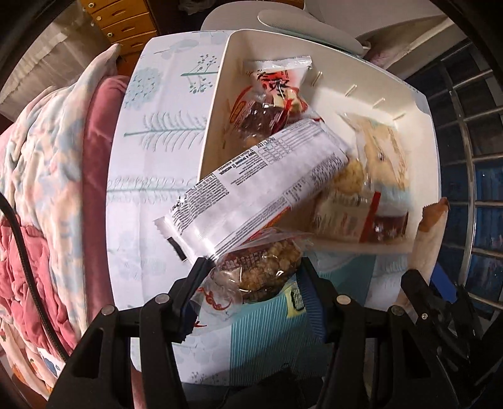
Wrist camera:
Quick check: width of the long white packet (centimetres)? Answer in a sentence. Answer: The real-world width of the long white packet is close to 5.1cm.
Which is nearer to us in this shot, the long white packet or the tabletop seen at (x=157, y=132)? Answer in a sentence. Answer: Of the tabletop and the long white packet, the one nearer the lens is the long white packet.
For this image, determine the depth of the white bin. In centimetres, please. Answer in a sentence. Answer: From the lens, the white bin is about 16.5cm away.
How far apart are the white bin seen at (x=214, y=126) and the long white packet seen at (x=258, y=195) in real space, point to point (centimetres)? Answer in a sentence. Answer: From the white bin to the long white packet it is 9.0cm.
